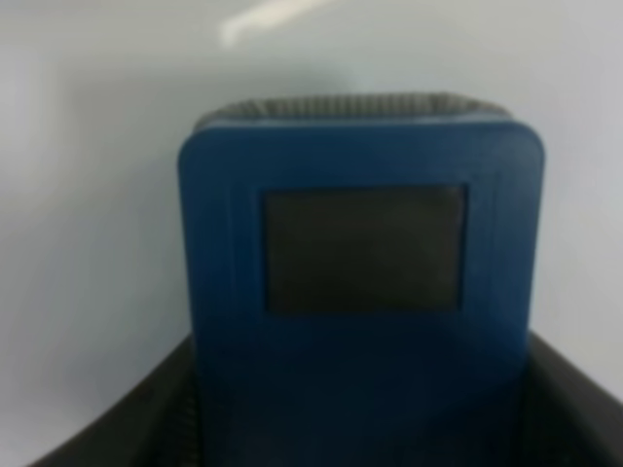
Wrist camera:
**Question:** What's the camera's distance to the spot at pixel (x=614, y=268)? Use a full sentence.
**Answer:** The spot at pixel (x=614, y=268) lies at roughly 5.1 inches from the camera.

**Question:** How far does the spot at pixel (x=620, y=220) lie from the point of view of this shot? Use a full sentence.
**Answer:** The picture puts the spot at pixel (x=620, y=220) at a depth of 5.0 inches.

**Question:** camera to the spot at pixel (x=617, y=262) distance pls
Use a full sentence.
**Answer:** The picture puts the spot at pixel (x=617, y=262) at a depth of 5.1 inches.

